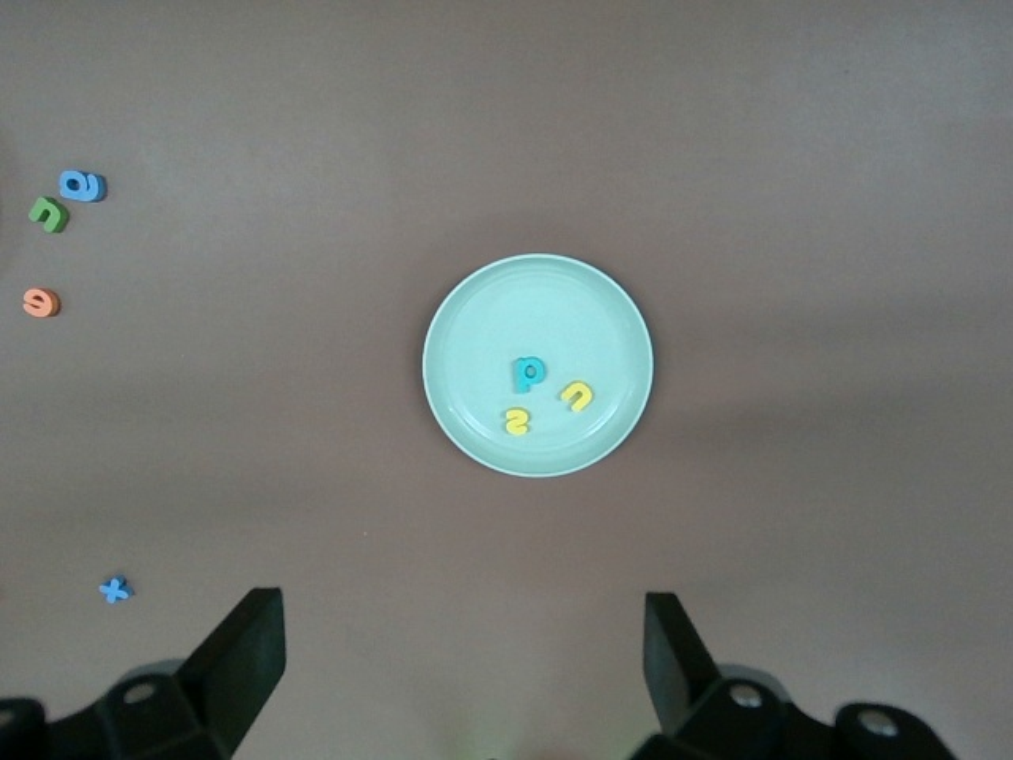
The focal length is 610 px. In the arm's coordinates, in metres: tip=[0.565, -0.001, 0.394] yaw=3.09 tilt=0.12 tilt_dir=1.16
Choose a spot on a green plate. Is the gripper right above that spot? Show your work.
Green plate: pixel (474, 307)
Spot straight below the gripper: (513, 347)
Gap right in the picture ≈ -0.034 m
Gap up in the picture ≈ 0.036 m
Picture right, in the arm's axes = (cos(yaw), sin(yaw)) = (cos(3.09), sin(3.09)) = (-0.999, 0.052)
Picture up, in the arm's axes = (-sin(yaw), cos(yaw)) = (-0.052, -0.999)
Move = gap right · picture right + gap up · picture up = -0.034 · (-0.999, 0.052) + 0.036 · (-0.052, -0.999) = (0.032, -0.038) m
New position = tip + move = (0.565, -0.001) + (0.032, -0.038) = (0.597, -0.039) m
Distance to move = √(0.032² + (-0.038)²) = 0.050 m
Lined up (within 0.02 m)? 0.050 ≥ 0.02, so no
